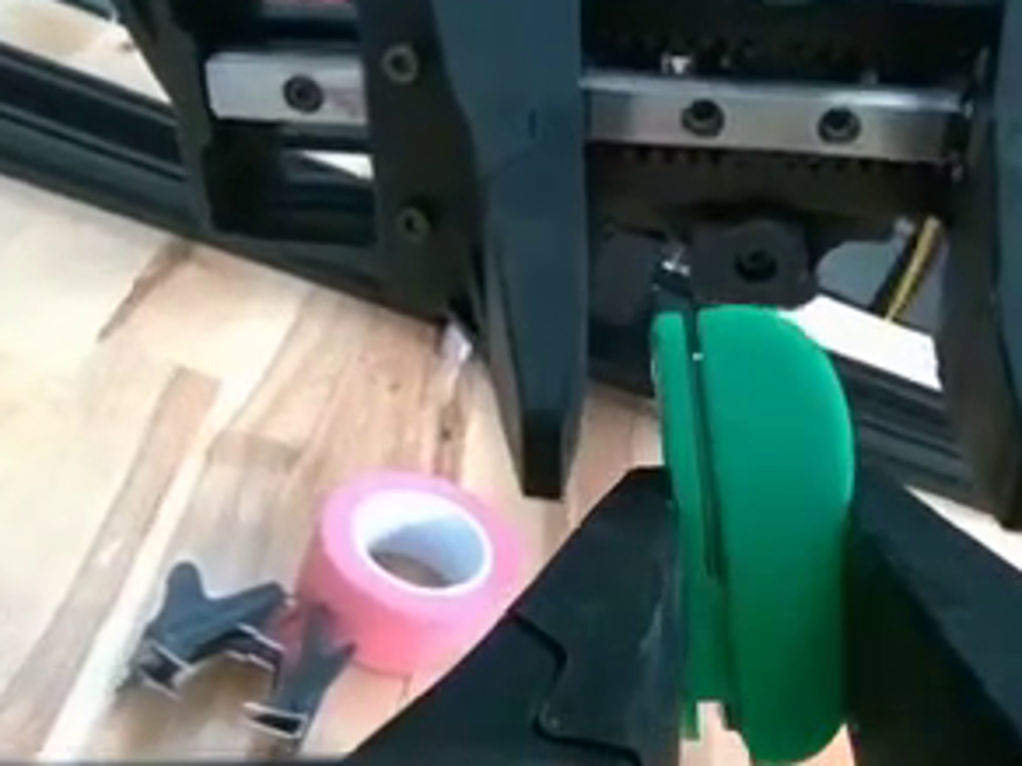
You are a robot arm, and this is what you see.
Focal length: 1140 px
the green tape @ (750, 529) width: 14 millimeters
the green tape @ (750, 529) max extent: 38 millimeters
